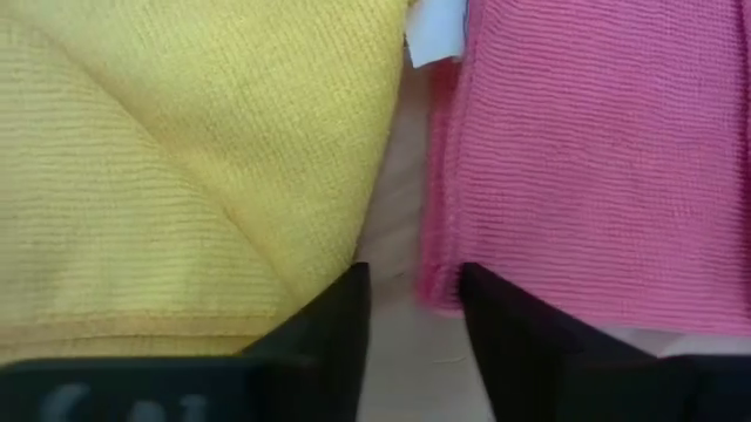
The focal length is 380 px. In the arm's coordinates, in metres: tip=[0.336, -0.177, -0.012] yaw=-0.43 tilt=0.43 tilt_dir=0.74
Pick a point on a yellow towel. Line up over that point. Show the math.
Yellow towel: at (196, 109)
Going straight down, the gripper lands at: (413, 280)
Offset right in the image ≈ -0.055 m
Offset up in the image ≈ 0.042 m
Image right, in the arm's axes = (cos(yaw), sin(yaw)) = (cos(-0.43), sin(-0.43)) = (0.909, -0.417)
Image up, in the arm's axes = (-sin(yaw), cos(yaw)) = (0.417, 0.909)
Move = offset right * image right + offset up * image up = -0.055 * (0.909, -0.417) + 0.042 * (0.417, 0.909) = (-0.032, 0.061) m
New position = tip + move = (0.336, -0.177) + (-0.032, 0.061) = (0.304, -0.116) m
Length of the move = sqrt((-0.032)^2 + 0.061^2) = 0.069 m
Already lined up (within 0.02 m)? 0.069 >= 0.02, so no
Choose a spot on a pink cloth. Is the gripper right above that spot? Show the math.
Pink cloth: at (588, 197)
Going straight down, the gripper lands at: (413, 280)
Offset right in the image ≈ 0.051 m
Offset up in the image ≈ 0.025 m
Image right, in the arm's axes = (cos(yaw), sin(yaw)) = (cos(-0.43), sin(-0.43)) = (0.909, -0.417)
Image up, in the arm's axes = (-sin(yaw), cos(yaw)) = (0.417, 0.909)
Move = offset right * image right + offset up * image up = 0.051 * (0.909, -0.417) + 0.025 * (0.417, 0.909) = (0.057, 0.001) m
New position = tip + move = (0.336, -0.177) + (0.057, 0.001) = (0.393, -0.176) m
Length of the move = sqrt(0.057^2 + 0.001^2) = 0.057 m
Lined up (within 0.02 m)? 0.057 >= 0.02, so no
